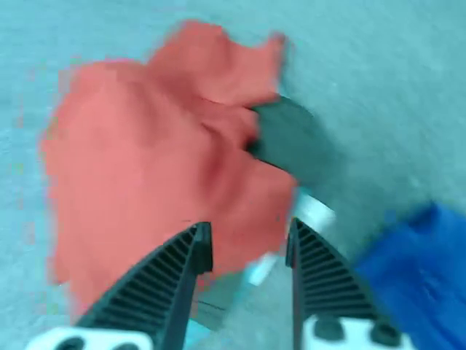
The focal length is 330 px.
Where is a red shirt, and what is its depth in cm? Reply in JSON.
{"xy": [145, 160], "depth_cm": 18.5}
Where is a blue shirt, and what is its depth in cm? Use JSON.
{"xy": [415, 270], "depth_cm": 26.0}
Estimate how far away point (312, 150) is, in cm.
23.4
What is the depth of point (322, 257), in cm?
10.3
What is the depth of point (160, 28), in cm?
33.0
